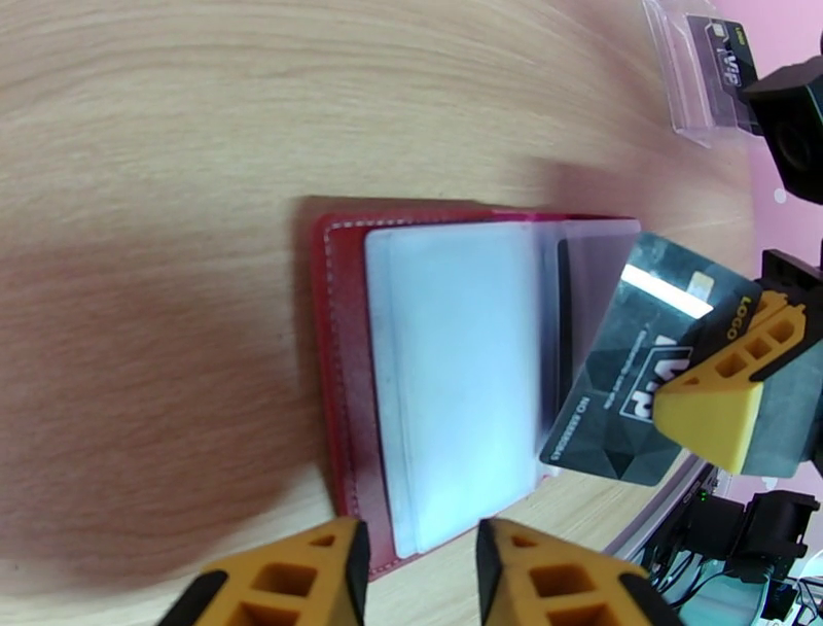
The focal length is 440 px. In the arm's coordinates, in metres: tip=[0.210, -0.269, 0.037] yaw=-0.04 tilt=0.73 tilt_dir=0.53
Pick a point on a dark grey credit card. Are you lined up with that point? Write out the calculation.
Dark grey credit card: pixel (628, 391)
Spot straight below the gripper: (372, 497)
Error right in the picture ≈ 0.078 m
Error up in the picture ≈ 0.022 m
Picture right, in the arm's axes = (cos(yaw), sin(yaw)) = (cos(-0.04), sin(-0.04)) = (0.999, -0.040)
Picture up, in the arm's axes = (-sin(yaw), cos(yaw)) = (0.040, 0.999)
Move = error right × picture right + error up × picture up = 0.078 × (0.999, -0.040) + 0.022 × (0.040, 0.999) = (0.079, 0.019) m
Target = tip + move = (0.210, -0.269) + (0.079, 0.019) = (0.289, -0.250) m
Distance to move = √(0.079² + 0.019²) = 0.081 m
Lined up (within 0.02 m)? 0.081 ≥ 0.02, so no
